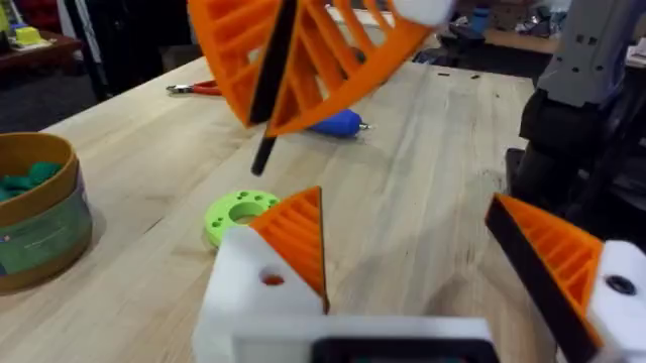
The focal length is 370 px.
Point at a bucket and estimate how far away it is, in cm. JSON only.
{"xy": [36, 218], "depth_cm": 30.8}
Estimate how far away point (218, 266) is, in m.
0.110
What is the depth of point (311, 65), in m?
0.136
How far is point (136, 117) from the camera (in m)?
0.632
